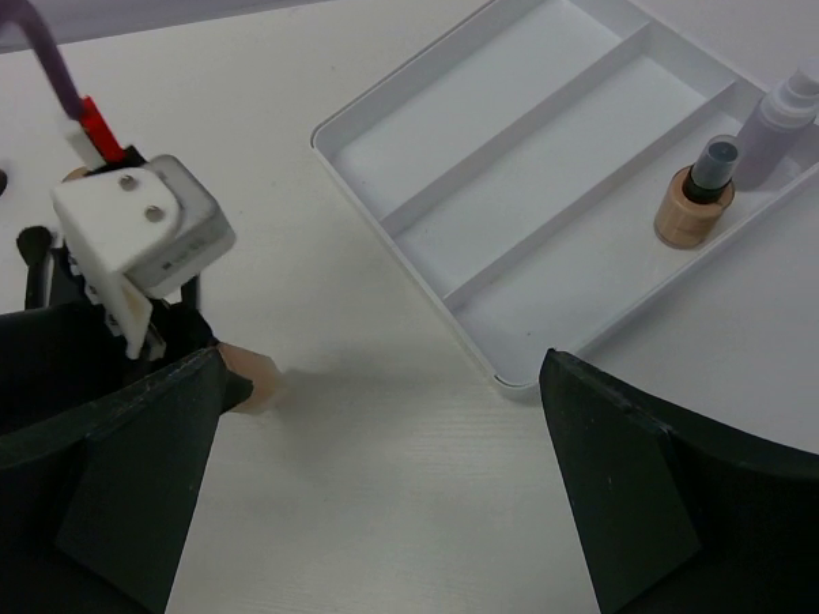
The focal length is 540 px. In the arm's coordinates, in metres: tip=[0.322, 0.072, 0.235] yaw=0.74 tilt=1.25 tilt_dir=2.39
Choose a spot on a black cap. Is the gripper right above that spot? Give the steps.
Black cap: at (716, 164)
Spot straight below the gripper: (469, 442)
Error right in the picture ≈ 0.153 m
Error up in the picture ≈ 0.134 m
Picture right, in the arm's axes = (cos(yaw), sin(yaw)) = (cos(0.74), sin(0.74)) = (0.738, 0.674)
Picture up, in the arm's axes = (-sin(yaw), cos(yaw)) = (-0.674, 0.738)
Move = error right × picture right + error up × picture up = 0.153 × (0.738, 0.674) + 0.134 × (-0.674, 0.738) = (0.023, 0.202) m
Goal = tip + move = (0.322, 0.072) + (0.023, 0.202) = (0.345, 0.274) m
Length of the move = √(0.023² + 0.202²) = 0.203 m
Lined up (within 0.02 m)? 0.203 ≥ 0.02, so no
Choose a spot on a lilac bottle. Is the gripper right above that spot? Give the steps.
Lilac bottle: at (781, 127)
Spot straight below the gripper: (469, 442)
Error right in the picture ≈ 0.199 m
Error up in the picture ≈ 0.163 m
Picture right, in the arm's axes = (cos(yaw), sin(yaw)) = (cos(0.74), sin(0.74)) = (0.738, 0.674)
Picture up, in the arm's axes = (-sin(yaw), cos(yaw)) = (-0.674, 0.738)
Move = error right × picture right + error up × picture up = 0.199 × (0.738, 0.674) + 0.163 × (-0.674, 0.738) = (0.037, 0.254) m
Goal = tip + move = (0.322, 0.072) + (0.037, 0.254) = (0.359, 0.326) m
Length of the move = √(0.037² + 0.254²) = 0.257 m
Lined up (within 0.02 m)? 0.257 ≥ 0.02, so no
